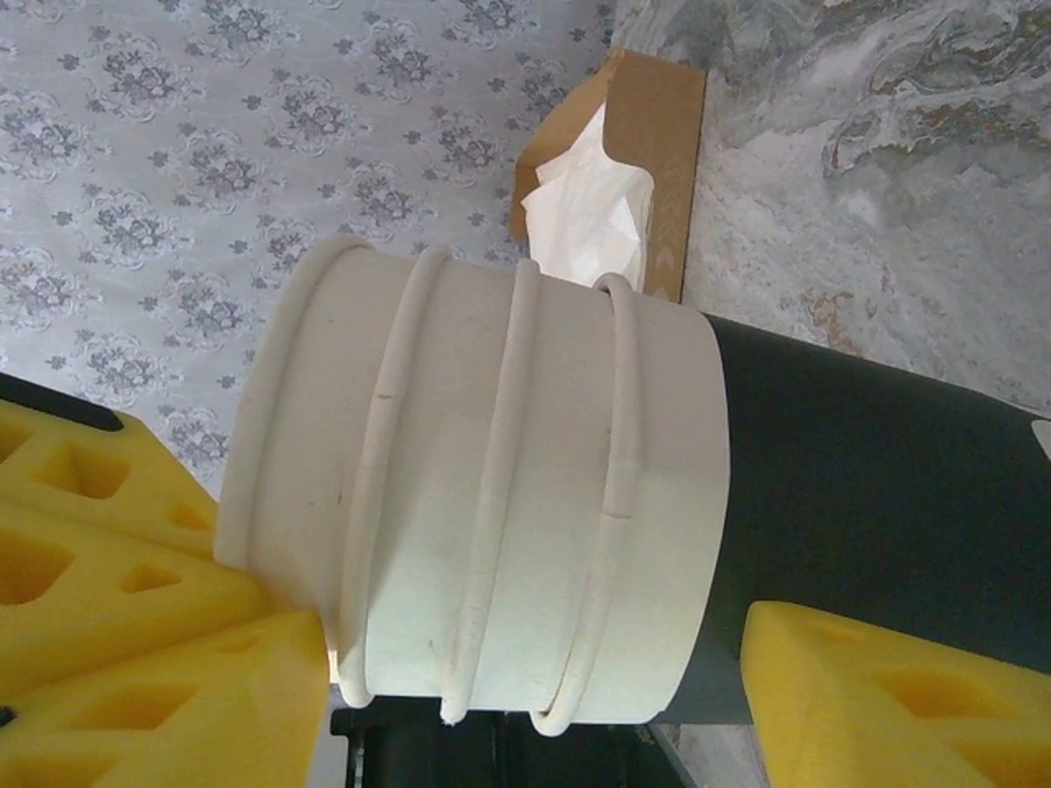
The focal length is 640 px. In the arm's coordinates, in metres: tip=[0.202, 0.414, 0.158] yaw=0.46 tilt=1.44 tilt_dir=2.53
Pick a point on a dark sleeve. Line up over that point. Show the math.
Dark sleeve: pixel (854, 493)
Spot straight below the gripper: (535, 637)
Gap right in the image ≈ 0.022 m
Gap up in the image ≈ 0.018 m
Image right, in the arm's axes = (cos(yaw), sin(yaw)) = (cos(0.46), sin(0.46)) = (0.896, 0.444)
Image up, in the arm's axes = (-sin(yaw), cos(yaw)) = (-0.444, 0.896)
Move = gap right × image right + gap up × image up = 0.022 × (0.896, 0.444) + 0.018 × (-0.444, 0.896) = (0.012, 0.026) m
New position = tip + move = (0.202, 0.414) + (0.012, 0.026) = (0.214, 0.440) m
Length of the move = √(0.012² + 0.026²) = 0.029 m
Lined up already (within 0.02 m)? 0.029 ≥ 0.02, so no
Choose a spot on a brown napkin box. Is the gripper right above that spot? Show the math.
Brown napkin box: pixel (633, 148)
Spot straight below the gripper: (535, 637)
Gap right in the image ≈ -0.085 m (as if seen from straight overhead; perspective puts the point's pixel right of the landing spot)
Gap up in the image ≈ 0.275 m
Image right, in the arm's axes = (cos(yaw), sin(yaw)) = (cos(0.46), sin(0.46)) = (0.896, 0.444)
Image up, in the arm's axes = (-sin(yaw), cos(yaw)) = (-0.444, 0.896)
Move = gap right × image right + gap up × image up = -0.085 × (0.896, 0.444) + 0.275 × (-0.444, 0.896) = (-0.198, 0.209) m
New position = tip + move = (0.202, 0.414) + (-0.198, 0.209) = (0.004, 0.623) m
Length of the move = √((-0.198)² + 0.209²) = 0.288 m
Lined up (within 0.02 m)? 0.288 ≥ 0.02, so no
